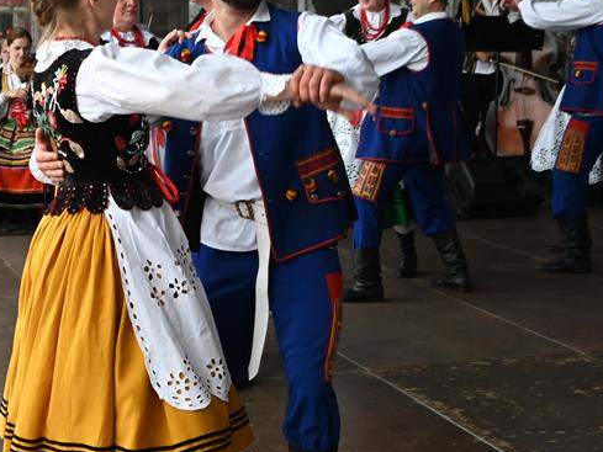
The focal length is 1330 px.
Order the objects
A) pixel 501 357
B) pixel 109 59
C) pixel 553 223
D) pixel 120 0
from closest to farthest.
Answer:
pixel 109 59 → pixel 120 0 → pixel 501 357 → pixel 553 223

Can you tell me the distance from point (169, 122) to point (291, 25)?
41 cm

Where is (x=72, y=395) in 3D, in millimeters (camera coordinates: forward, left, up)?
(3111, 539, -401)

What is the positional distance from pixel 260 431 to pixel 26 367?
5.32ft

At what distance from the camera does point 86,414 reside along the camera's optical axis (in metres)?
3.11

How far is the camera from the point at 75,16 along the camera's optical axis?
3187mm

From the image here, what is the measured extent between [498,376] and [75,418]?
8.75 feet

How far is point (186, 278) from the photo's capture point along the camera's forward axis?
10.5 feet

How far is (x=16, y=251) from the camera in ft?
27.4

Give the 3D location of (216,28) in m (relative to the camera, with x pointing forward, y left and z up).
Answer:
(3.60, 0.23, 0.53)

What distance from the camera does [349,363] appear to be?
18.4 feet

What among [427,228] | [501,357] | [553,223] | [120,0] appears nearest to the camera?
[120,0]

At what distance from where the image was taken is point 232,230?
363cm

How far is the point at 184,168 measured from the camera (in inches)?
142

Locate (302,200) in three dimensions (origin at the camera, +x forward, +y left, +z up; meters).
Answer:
(3.48, 0.00, 0.07)

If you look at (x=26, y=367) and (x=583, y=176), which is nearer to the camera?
(x=26, y=367)

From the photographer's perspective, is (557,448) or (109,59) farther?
(557,448)

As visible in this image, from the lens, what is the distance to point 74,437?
3.13 m

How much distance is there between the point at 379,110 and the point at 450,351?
55.3 inches

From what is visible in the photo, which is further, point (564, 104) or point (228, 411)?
point (564, 104)

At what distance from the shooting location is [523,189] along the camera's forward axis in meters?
9.81

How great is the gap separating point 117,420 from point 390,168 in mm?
3742

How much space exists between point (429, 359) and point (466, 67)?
5257 mm
